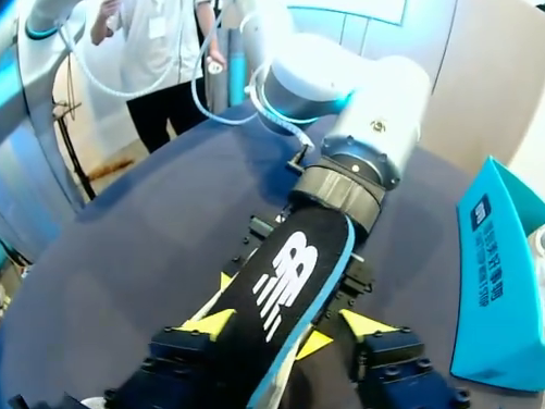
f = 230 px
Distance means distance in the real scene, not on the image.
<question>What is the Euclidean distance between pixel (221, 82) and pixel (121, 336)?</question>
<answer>2462 millimetres</answer>
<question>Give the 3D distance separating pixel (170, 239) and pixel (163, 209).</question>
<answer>66 millimetres</answer>
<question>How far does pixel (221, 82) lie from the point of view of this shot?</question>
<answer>2146 millimetres</answer>
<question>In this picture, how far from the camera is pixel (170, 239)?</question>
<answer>297 millimetres</answer>
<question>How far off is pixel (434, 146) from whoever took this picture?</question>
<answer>1343 millimetres</answer>
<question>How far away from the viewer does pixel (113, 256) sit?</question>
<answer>269 millimetres</answer>
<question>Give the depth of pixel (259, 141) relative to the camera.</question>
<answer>489 millimetres</answer>
